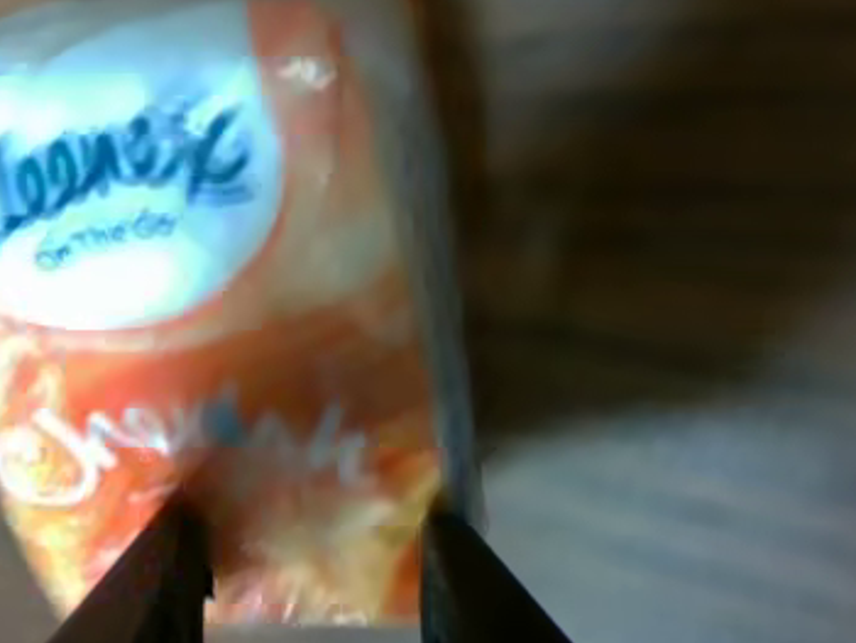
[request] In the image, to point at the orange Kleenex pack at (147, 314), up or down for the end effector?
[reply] up
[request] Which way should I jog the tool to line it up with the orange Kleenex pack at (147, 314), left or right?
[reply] left
